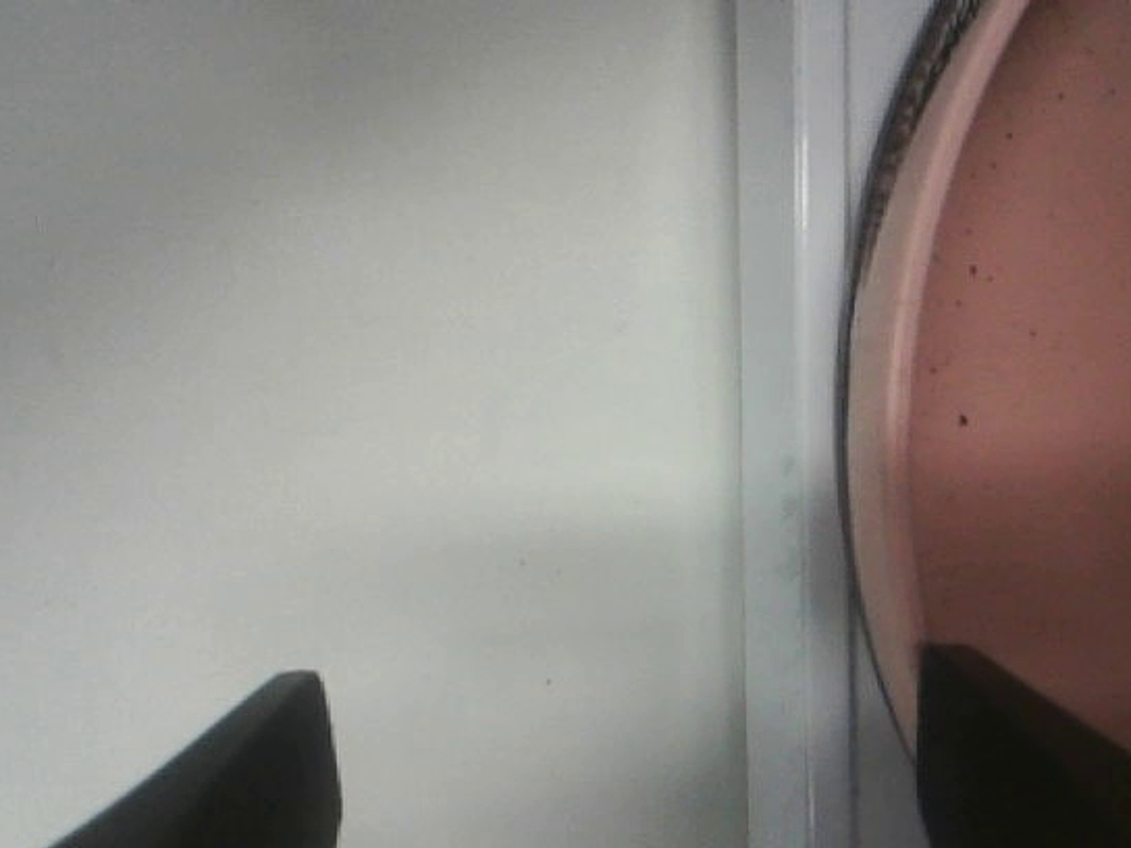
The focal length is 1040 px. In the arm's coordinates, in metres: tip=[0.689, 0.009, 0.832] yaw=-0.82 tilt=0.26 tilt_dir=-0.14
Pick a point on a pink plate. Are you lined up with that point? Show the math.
Pink plate: at (1071, 377)
Where the gripper would land: (514, 534)
Offset right in the image ~ 0.081 m
Offset up in the image ~ 0.035 m
Image right, in the arm's axes = (cos(yaw), sin(yaw)) = (cos(-0.82), sin(-0.82)) = (0.682, -0.731)
Image up, in the arm's axes = (-sin(yaw), cos(yaw)) = (0.731, 0.682)
Move = offset right * image right + offset up * image up = 0.081 * (0.682, -0.731) + 0.035 * (0.731, 0.682) = (0.081, -0.035) m
Target = tip + move = (0.689, 0.009) + (0.081, -0.035) = (0.770, -0.026) m
Length of the move = sqrt(0.081**2 + (-0.035)**2) = 0.088 m
Lined up (within 0.02 m)? 0.088 >= 0.02, so no
